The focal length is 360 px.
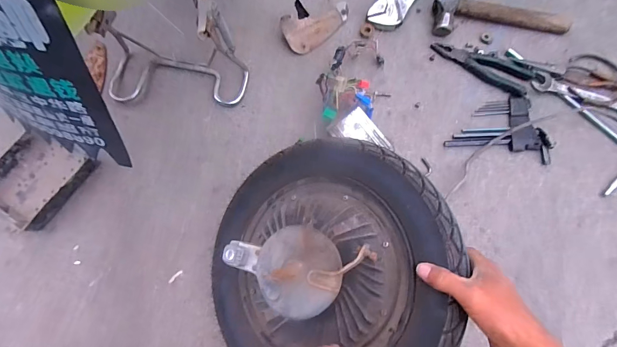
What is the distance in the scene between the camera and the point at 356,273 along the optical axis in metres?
0.452

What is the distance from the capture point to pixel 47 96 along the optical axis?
33.1 centimetres

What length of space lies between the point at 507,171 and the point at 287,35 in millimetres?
470

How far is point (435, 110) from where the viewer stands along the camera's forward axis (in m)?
0.664

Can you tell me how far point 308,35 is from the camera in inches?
27.24

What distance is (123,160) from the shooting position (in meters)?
0.393

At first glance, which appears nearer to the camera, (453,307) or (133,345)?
(453,307)

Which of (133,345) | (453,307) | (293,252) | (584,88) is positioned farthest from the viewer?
(584,88)

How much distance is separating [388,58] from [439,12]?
4.95 inches

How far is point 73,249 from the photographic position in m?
0.618

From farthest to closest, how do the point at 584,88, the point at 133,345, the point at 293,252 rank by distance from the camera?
1. the point at 584,88
2. the point at 133,345
3. the point at 293,252

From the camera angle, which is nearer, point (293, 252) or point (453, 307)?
point (453, 307)

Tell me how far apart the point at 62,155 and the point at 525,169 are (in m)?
0.831

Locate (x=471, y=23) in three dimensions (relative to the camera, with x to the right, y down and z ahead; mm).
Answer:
(316, -290, 698)

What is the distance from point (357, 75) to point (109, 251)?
547 mm

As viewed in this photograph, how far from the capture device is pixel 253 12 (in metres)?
0.722

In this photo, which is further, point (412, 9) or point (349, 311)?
point (412, 9)

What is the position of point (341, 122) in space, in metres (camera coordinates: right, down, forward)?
(0.058, -0.089, 0.628)

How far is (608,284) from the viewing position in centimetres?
58.9

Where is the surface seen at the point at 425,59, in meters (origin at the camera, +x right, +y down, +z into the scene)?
(0.224, -0.218, 0.689)

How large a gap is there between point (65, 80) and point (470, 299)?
435 millimetres

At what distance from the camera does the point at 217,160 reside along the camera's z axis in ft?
2.148

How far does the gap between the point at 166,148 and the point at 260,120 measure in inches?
7.07
